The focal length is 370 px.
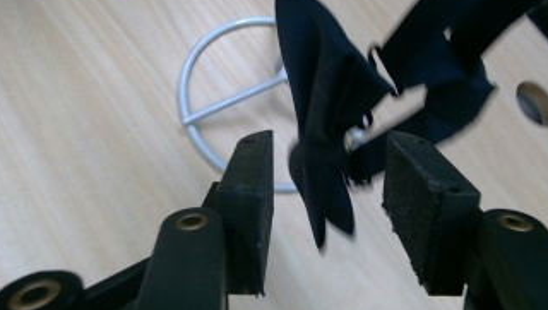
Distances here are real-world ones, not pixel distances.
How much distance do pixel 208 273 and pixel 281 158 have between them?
191 millimetres

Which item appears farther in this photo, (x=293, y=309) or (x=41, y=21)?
(x=41, y=21)

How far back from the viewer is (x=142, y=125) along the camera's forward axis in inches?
9.22

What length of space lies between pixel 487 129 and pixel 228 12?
0.234m

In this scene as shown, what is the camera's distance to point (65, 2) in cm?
25.0

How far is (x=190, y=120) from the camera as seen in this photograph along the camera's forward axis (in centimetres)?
23.3

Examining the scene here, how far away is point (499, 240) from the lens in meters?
0.065

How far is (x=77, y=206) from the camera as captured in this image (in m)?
0.210

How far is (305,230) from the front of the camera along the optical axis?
23.6 centimetres

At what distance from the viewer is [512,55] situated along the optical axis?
346mm

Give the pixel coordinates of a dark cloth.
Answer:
(329, 105)

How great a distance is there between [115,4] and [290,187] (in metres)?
0.174

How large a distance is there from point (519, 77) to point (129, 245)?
36.1 cm

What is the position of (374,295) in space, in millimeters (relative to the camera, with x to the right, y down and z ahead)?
(63, 88, 233)

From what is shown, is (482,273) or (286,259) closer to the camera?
(482,273)

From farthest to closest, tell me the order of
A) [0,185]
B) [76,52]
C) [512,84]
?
[512,84] > [76,52] > [0,185]

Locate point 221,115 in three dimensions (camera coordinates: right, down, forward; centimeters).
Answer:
(-3.4, -2.6, 24.9)

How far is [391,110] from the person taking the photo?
11.35 inches
